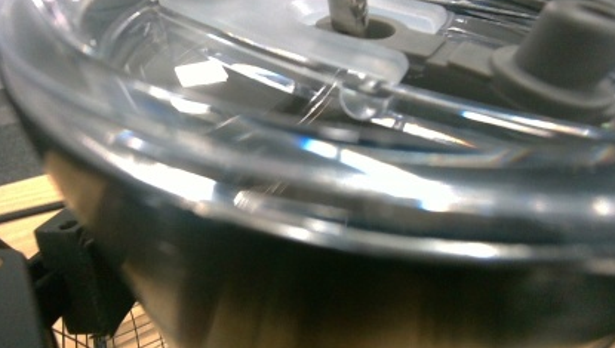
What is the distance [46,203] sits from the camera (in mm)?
283

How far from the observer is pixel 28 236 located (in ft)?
0.848

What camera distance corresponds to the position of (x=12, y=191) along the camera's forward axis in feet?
0.945

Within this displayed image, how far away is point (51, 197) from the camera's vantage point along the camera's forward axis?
0.288 meters
